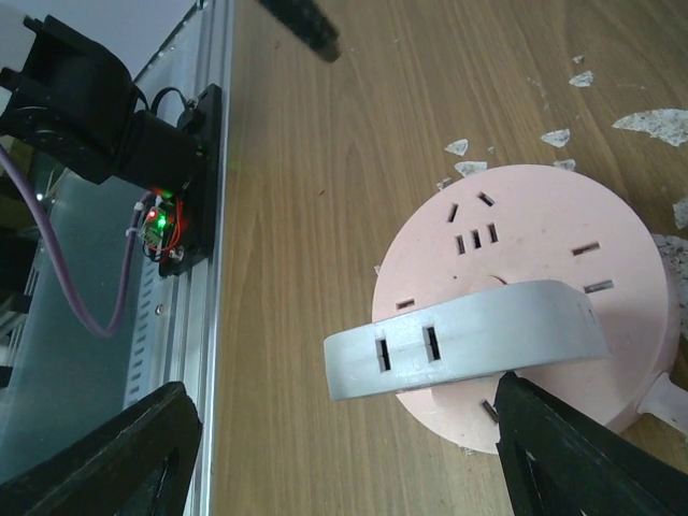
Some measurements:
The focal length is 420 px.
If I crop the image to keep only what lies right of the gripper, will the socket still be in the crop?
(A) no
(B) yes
B
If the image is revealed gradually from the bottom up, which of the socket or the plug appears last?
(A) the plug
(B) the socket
B
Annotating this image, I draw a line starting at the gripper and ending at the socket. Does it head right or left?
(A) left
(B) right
B
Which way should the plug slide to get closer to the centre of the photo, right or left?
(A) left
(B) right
A
